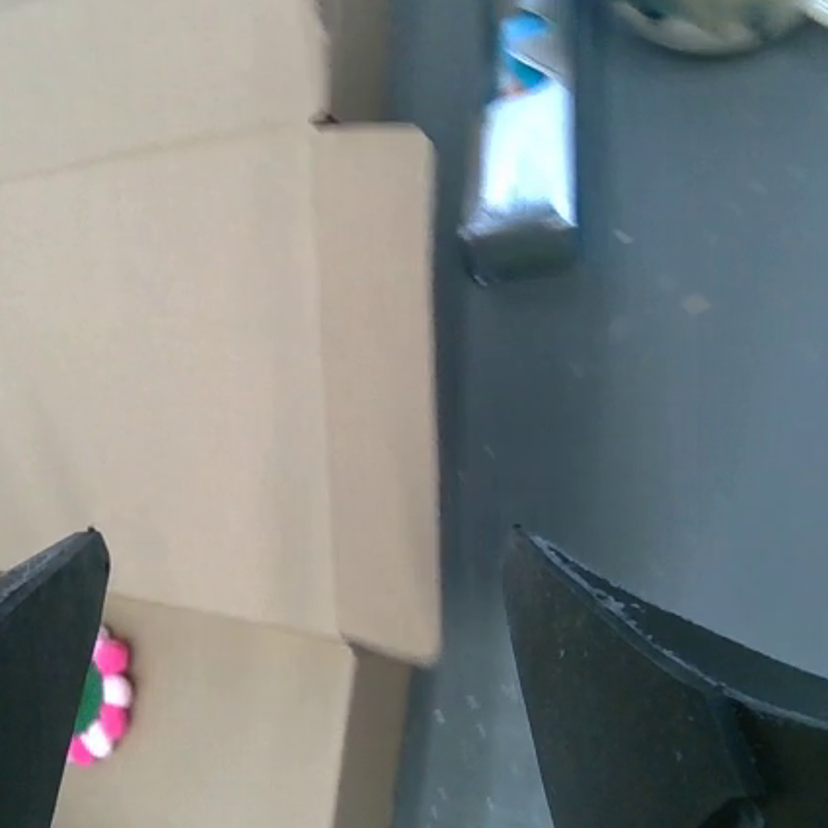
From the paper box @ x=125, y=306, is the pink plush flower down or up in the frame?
down
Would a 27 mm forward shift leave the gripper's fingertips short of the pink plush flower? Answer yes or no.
Yes.
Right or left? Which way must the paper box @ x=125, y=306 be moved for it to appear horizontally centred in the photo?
right
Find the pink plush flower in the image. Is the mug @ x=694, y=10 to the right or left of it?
right
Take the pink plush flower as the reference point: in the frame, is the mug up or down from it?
up
